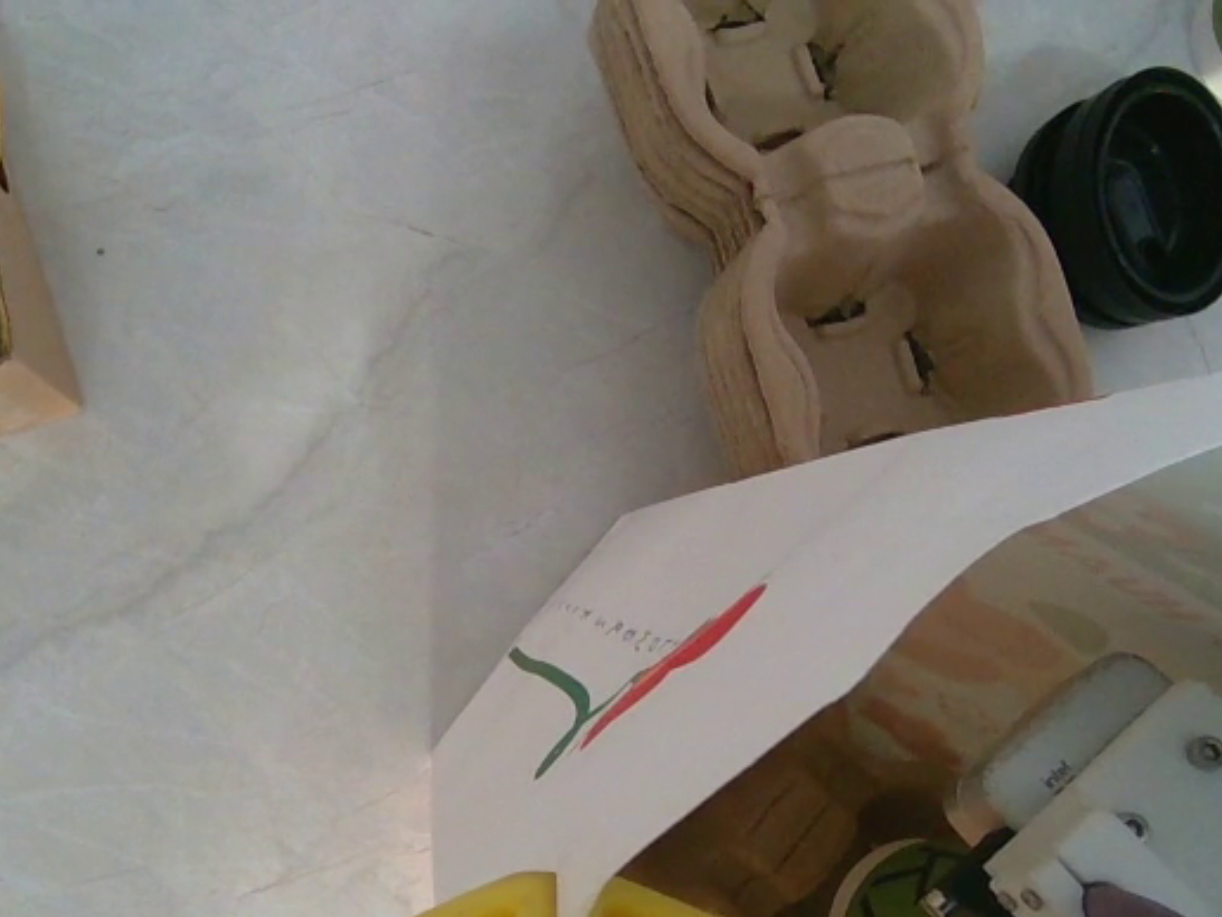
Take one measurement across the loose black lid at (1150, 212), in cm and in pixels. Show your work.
True span: about 9.0 cm
Edges: (1090, 97), (1202, 309)
Apparent span = sqrt((1202 - 1090)^2 + (309 - 97)^2) = 240 px
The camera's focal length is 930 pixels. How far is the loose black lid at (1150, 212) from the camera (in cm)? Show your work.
Distance from the camera = focal length * true span / apparent span = 930 * 9.0 / 240 = 34.9 cm
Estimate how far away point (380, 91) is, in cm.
34.2
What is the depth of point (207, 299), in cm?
32.6
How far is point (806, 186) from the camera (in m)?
0.272
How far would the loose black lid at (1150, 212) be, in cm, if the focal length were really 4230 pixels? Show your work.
Distance from the camera = focal length * true span / apparent span = 4230 * 9.0 / 240 = 158.6 cm
